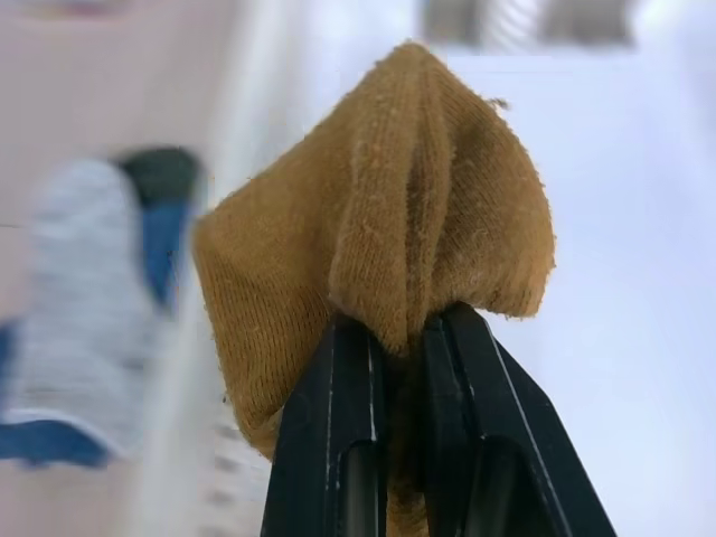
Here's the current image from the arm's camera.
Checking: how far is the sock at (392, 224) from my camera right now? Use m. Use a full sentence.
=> Looking through the camera, the sock at (392, 224) is about 0.070 m away.
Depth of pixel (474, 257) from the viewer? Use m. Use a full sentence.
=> The photo places pixel (474, 257) at a depth of 0.077 m.
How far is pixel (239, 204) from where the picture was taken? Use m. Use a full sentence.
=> The distance from the camera to pixel (239, 204) is 0.110 m.
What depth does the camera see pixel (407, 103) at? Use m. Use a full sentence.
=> Pixel (407, 103) sits 0.076 m from the camera.
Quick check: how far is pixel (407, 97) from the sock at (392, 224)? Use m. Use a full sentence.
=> The real-world distance between pixel (407, 97) and the sock at (392, 224) is approximately 0.024 m.
